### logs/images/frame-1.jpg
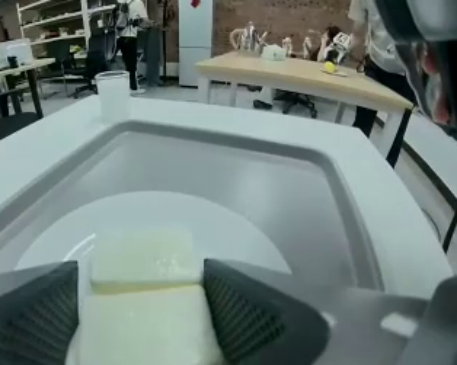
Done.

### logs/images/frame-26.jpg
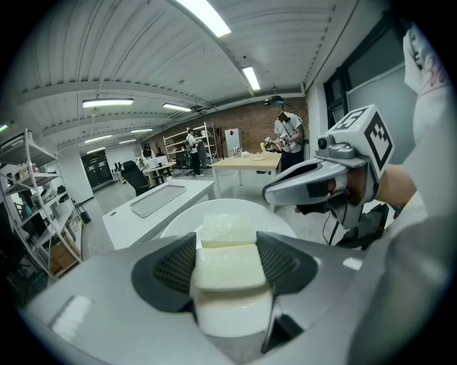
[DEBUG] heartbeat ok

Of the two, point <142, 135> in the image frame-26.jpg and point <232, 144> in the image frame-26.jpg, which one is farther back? Point <142, 135> in the image frame-26.jpg.
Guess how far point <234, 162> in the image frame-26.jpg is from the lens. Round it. 1.48 meters.
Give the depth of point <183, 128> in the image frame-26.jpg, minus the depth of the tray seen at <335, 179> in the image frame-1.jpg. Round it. 4.57 meters.
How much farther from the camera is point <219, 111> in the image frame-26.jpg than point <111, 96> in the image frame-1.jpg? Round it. 3.64 meters.
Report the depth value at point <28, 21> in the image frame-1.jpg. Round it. 2.53 meters.
